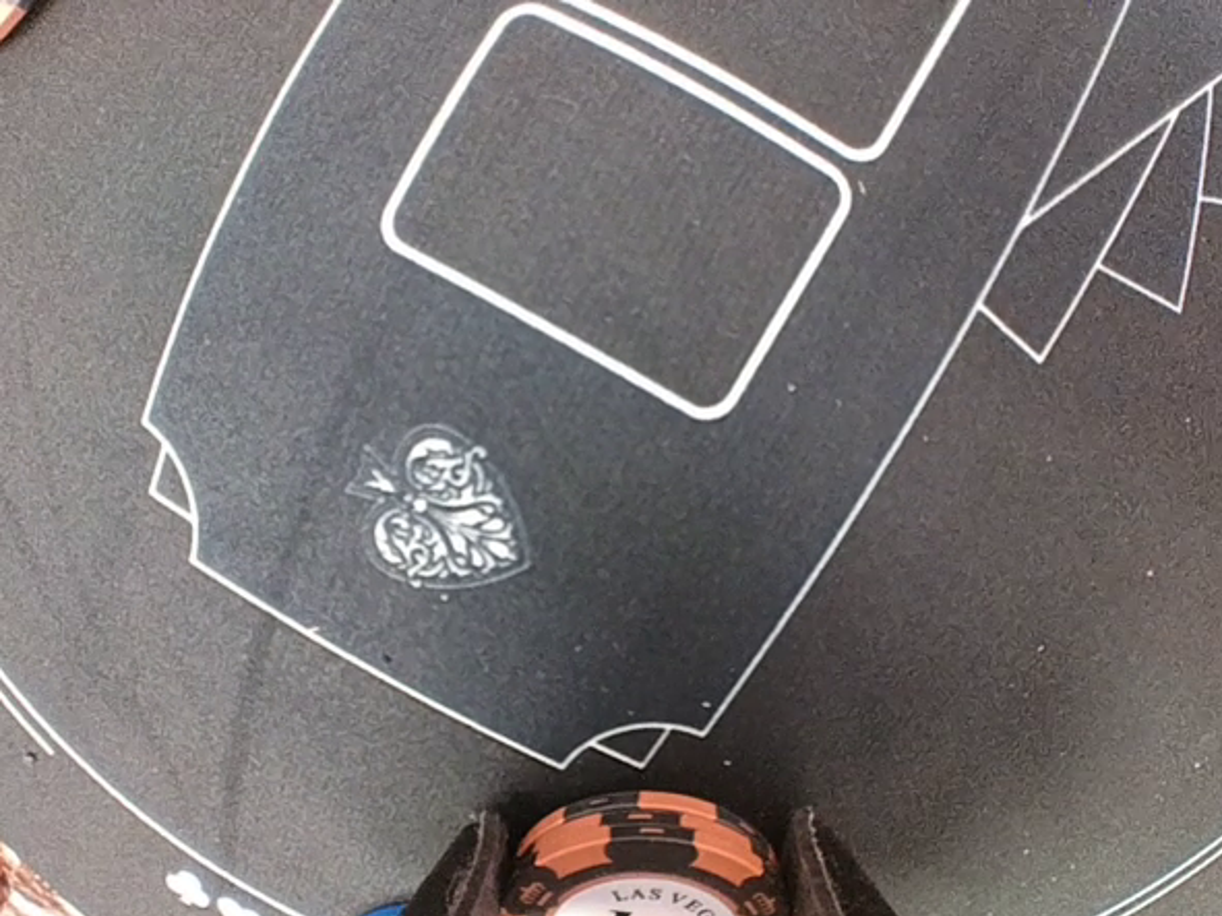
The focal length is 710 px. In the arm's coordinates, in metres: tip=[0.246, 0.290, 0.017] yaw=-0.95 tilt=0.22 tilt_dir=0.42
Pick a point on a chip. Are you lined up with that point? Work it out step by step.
Chip: pixel (642, 890)
Spot straight below the gripper: (645, 856)
Error right in the image: about -0.002 m
Error up in the image: about 0.006 m (measured parallel to the ground, though from here the point appears below the landing spot)
Image right, in the arm's axes = (cos(yaw), sin(yaw)) = (cos(-0.95), sin(-0.95)) = (0.582, -0.813)
Image up, in the arm's axes = (-sin(yaw), cos(yaw)) = (0.813, 0.582)
Move = error right * image right + error up * image up = -0.002 * (0.582, -0.813) + 0.006 * (0.813, 0.582) = (0.004, 0.005) m
Target = tip + move = (0.246, 0.290) + (0.004, 0.005) = (0.250, 0.295) m
Distance to move = sqrt(0.004^2 + 0.005^2) = 0.006 m
Lined up (within 0.02 m)? 0.006 < 0.02, so yes
